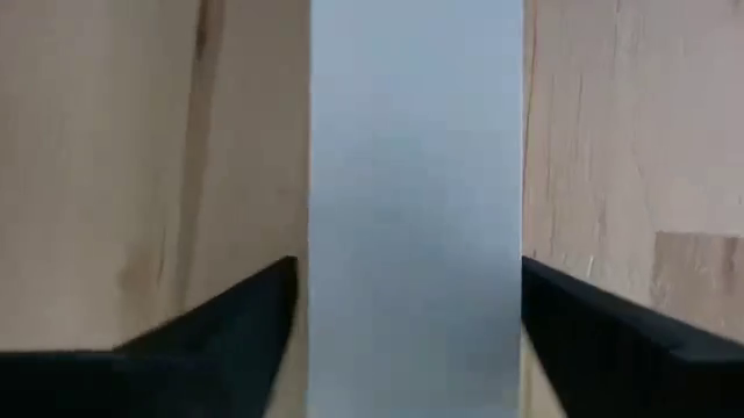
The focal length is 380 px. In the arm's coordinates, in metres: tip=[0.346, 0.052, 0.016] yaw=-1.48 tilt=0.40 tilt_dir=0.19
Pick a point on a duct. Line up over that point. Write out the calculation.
Duct: at (414, 174)
Spot straight below the gripper: (408, 274)
Error right in the picture ≈ 0.000 m
Error up in the picture ≈ 0.026 m
Picture right, in the arm's axes = (cos(yaw), sin(yaw)) = (cos(-1.48), sin(-1.48)) = (0.091, -0.996)
Picture up, in the arm's axes = (-sin(yaw), cos(yaw)) = (0.996, 0.091)
Move = error right × picture right + error up × picture up = 0.000 × (0.091, -0.996) + 0.026 × (0.996, 0.091) = (0.026, 0.002) m
New position = tip + move = (0.346, 0.052) + (0.026, 0.002) = (0.372, 0.054) m
Length of the move = √(0.026² + 0.002²) = 0.026 m
Already lined up (within 0.02 m)? 0.026 ≥ 0.02, so no
